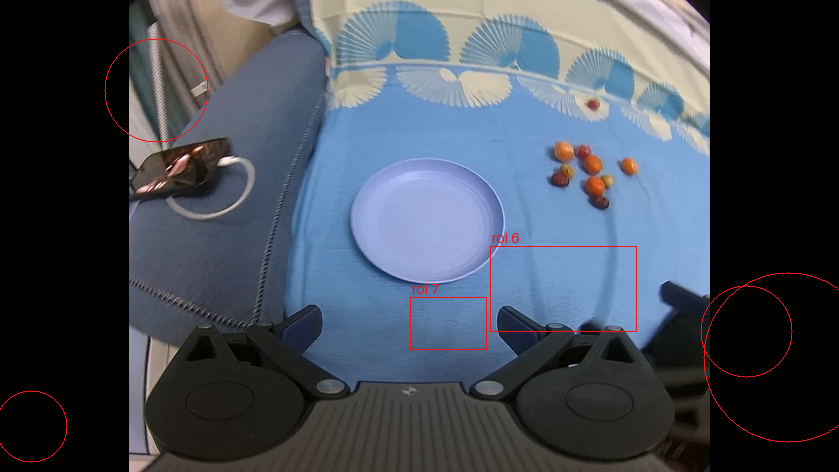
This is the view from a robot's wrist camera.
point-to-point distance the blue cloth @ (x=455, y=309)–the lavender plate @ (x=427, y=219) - 12.7 cm
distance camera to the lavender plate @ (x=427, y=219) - 36.4 cm
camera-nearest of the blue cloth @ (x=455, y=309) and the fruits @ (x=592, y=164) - the blue cloth
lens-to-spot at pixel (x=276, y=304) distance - 27.7 cm
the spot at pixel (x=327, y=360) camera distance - 27.7 cm
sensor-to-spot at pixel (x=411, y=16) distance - 45.2 cm
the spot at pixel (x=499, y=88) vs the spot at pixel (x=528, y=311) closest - the spot at pixel (x=528, y=311)
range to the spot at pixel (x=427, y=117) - 49.4 cm
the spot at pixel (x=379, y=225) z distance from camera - 35.6 cm
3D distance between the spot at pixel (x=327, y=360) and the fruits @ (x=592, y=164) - 52.0 cm
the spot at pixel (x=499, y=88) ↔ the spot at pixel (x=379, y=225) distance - 46.1 cm
